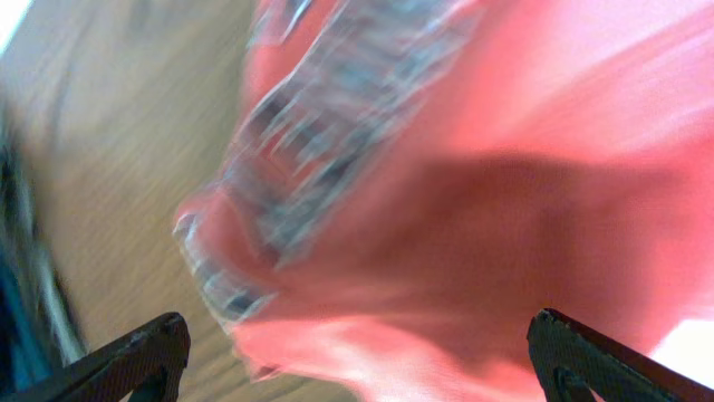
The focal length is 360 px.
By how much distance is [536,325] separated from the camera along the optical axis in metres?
0.09

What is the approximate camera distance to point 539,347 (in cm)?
9.1

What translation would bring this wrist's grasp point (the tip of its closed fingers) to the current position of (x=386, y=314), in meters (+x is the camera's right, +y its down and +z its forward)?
(0.013, 0.016, 0.063)

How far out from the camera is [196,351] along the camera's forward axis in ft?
0.69

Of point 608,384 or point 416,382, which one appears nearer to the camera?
point 608,384

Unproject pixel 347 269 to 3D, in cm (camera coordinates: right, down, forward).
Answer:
(-0.6, 3.2, 17.0)

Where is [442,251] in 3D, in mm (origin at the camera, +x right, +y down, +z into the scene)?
(35, 21, 154)

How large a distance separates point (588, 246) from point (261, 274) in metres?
0.15

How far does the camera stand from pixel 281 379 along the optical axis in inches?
7.47

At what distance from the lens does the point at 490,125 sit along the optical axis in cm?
14.6

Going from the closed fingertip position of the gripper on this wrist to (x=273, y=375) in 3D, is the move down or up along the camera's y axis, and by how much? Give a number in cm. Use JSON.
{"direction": "down", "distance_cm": 5.9}

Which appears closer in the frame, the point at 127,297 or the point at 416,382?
the point at 416,382

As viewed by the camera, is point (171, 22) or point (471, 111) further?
point (171, 22)

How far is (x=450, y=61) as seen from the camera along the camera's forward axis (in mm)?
152

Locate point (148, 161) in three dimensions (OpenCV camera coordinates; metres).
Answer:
(-0.130, -0.025, 0.222)

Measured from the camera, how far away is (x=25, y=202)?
0.850 feet

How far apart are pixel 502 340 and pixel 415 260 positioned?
0.05m

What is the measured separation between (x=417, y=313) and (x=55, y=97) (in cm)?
28.6

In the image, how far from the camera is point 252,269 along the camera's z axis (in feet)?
0.62

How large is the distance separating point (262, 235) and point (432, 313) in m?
0.09

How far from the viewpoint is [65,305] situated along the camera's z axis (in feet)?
0.81

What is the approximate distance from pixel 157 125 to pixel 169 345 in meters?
0.17

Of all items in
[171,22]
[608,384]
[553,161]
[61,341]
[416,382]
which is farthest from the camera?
[61,341]

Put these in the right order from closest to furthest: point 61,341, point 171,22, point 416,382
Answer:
1. point 416,382
2. point 171,22
3. point 61,341

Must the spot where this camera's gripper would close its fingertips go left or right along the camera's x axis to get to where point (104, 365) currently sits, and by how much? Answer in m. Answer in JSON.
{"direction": "left", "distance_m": 0.046}

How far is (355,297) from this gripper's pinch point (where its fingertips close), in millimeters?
71

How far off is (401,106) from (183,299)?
6.56 inches
